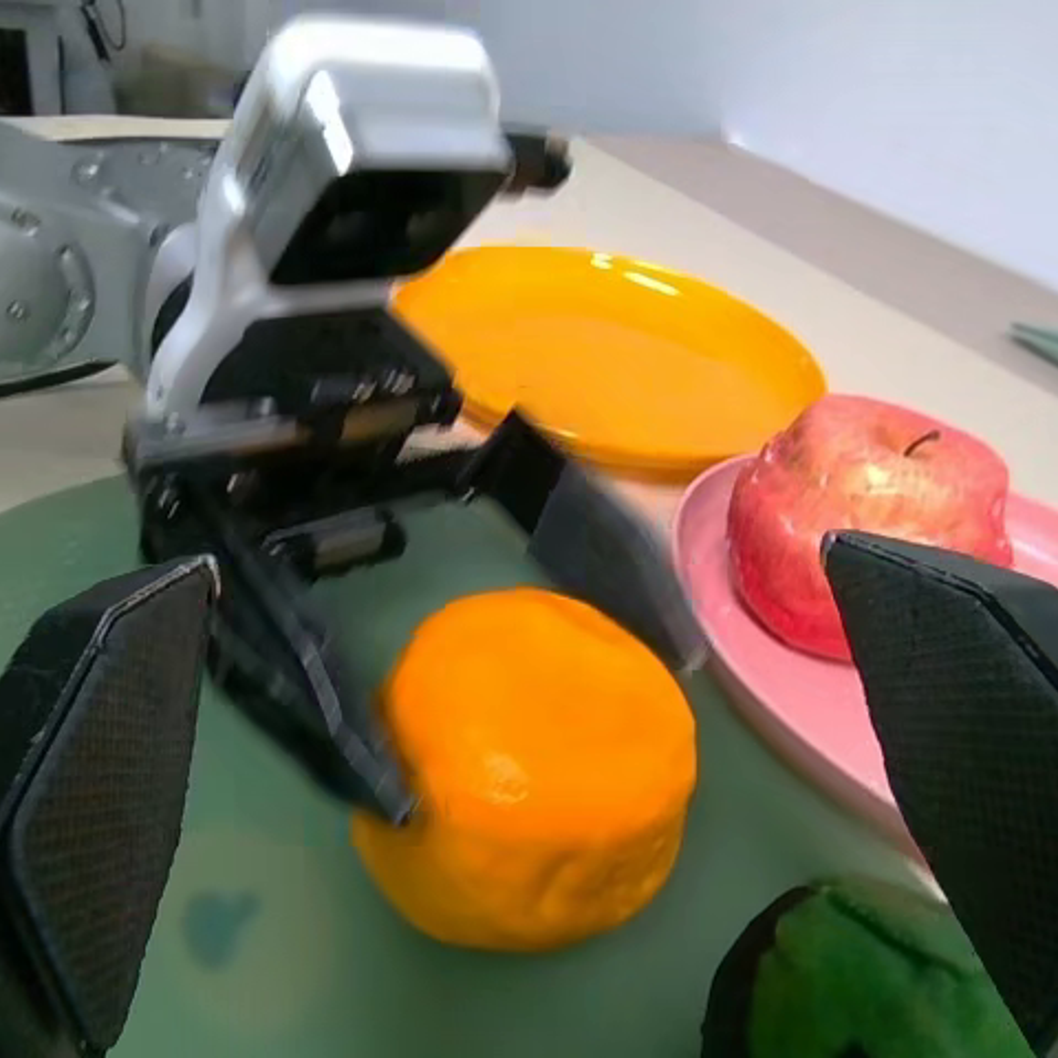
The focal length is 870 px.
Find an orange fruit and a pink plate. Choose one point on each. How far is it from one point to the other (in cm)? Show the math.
Orange fruit: at (541, 728), depth: about 15.6 cm
Pink plate: at (805, 704), depth: about 24.3 cm
Gap in the image plane: about 8.6 cm
Depth gap = 24.3 - 15.6 = 8.7 cm
Straight-line distance = sqrt(gap in the image plane^2 + depth gap^2) = sqrt(8.6^2 + 8.7^2) = 12.2 cm
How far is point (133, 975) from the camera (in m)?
0.075
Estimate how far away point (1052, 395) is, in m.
0.482
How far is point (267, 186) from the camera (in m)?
0.157
